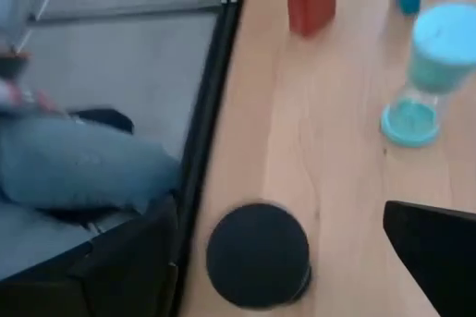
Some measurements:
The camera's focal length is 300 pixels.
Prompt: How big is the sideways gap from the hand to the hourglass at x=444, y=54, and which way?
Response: Right by 8.8 cm

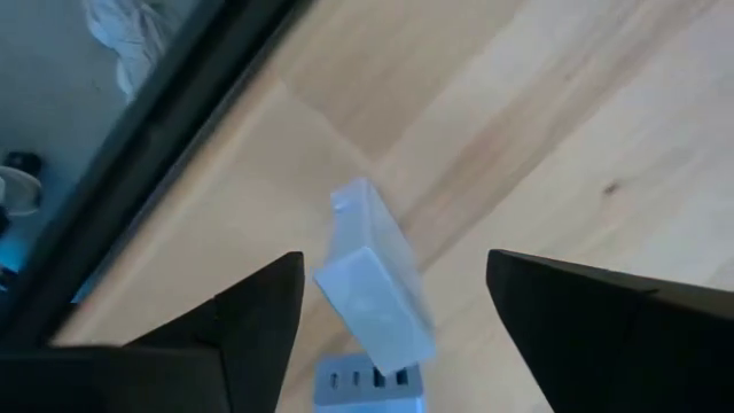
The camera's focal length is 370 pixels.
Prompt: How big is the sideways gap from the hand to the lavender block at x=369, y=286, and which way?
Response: Left by 0.9 cm

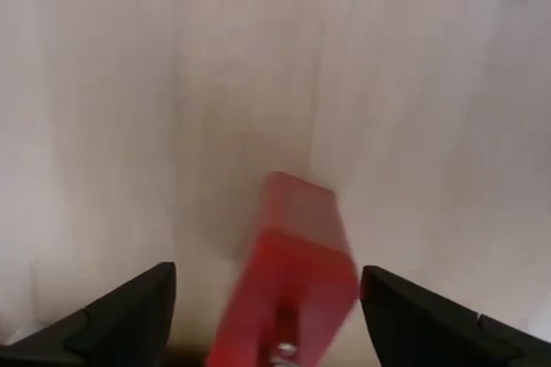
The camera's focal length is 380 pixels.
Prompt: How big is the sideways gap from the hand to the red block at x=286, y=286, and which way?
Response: Right by 0.3 cm

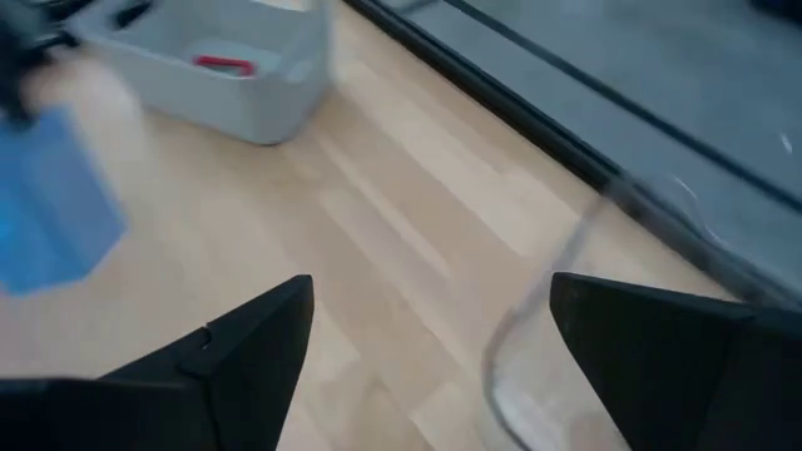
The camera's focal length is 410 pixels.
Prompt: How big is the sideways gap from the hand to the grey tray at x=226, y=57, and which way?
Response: Left by 20.2 cm

